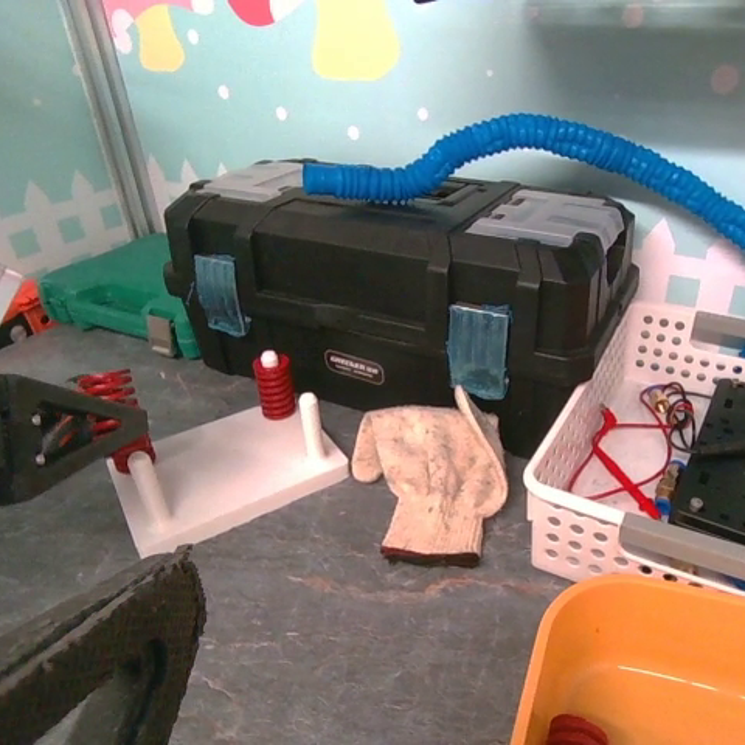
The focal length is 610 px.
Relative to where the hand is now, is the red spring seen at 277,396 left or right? left
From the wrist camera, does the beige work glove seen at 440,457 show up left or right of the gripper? left
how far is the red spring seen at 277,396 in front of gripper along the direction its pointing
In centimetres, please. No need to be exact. approximately 37 centimetres
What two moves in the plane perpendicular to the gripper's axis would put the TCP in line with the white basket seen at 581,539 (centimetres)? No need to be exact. right by 7 centimetres, then down by 18 centimetres
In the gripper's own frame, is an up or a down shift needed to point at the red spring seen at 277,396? down
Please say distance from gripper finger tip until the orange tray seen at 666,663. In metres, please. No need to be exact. approximately 0.29 metres
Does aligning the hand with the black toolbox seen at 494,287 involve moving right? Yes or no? yes
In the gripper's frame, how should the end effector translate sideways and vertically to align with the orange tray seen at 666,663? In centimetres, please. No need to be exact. right by 11 centimetres, then down by 22 centimetres
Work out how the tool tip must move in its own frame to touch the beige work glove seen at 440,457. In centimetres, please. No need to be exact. left by 2 centimetres, then down by 18 centimetres, then forward by 29 centimetres
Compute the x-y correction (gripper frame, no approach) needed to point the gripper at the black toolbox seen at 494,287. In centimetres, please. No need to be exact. right by 1 centimetre, then down by 7 centimetres
